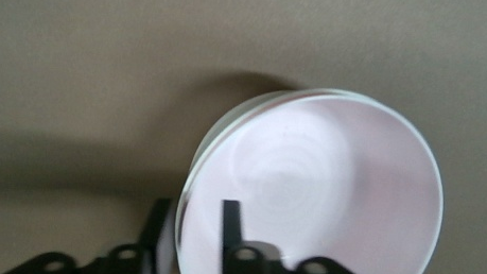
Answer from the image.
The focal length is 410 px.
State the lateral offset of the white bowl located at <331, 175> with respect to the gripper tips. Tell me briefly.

6.3 centimetres right or so.

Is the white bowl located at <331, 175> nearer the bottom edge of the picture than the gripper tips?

No.

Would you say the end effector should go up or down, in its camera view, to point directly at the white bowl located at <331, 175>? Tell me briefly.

Move the hand up.

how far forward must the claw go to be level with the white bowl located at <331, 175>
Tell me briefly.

The white bowl located at <331, 175> is 3.6 centimetres ahead.

